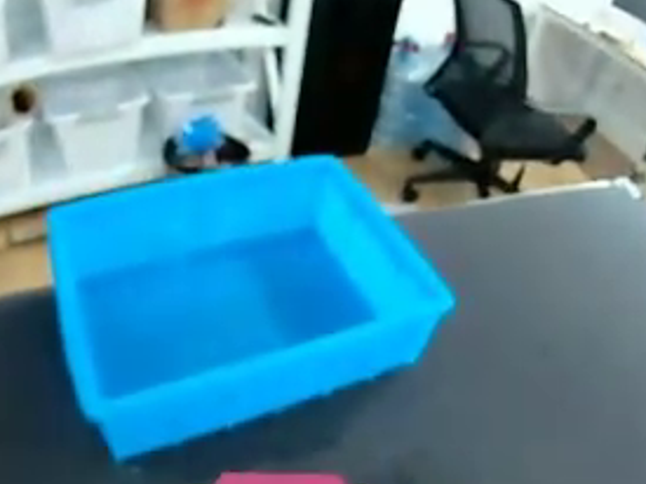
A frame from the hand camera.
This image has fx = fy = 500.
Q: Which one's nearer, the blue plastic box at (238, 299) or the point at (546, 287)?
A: Should be the blue plastic box at (238, 299).
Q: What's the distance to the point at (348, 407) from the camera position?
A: 31.6 cm from the camera.
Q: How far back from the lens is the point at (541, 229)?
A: About 53.0 cm from the camera.
